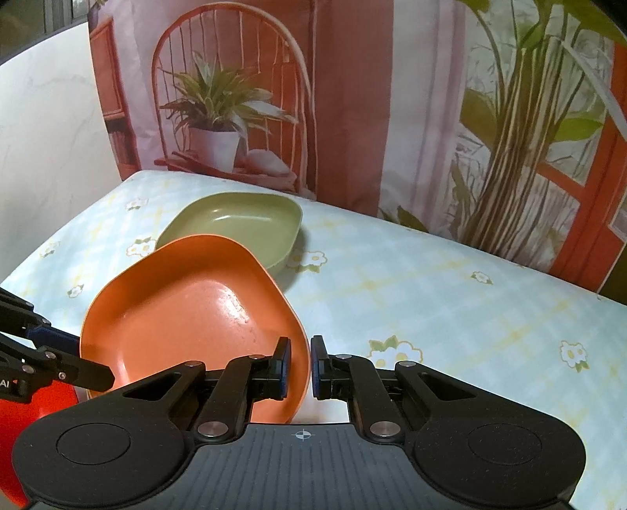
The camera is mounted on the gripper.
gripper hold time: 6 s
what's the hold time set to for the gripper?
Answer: 6 s
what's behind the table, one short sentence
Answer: Behind the table is a printed backdrop showing a chair and potted plants.
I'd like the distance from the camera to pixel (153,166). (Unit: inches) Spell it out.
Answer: Twenty-six inches.
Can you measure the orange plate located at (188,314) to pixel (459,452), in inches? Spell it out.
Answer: Seven inches.
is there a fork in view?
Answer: No, no fork visible
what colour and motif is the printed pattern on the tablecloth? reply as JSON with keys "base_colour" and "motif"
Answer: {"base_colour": "light blue", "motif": "checks with white flowers"}
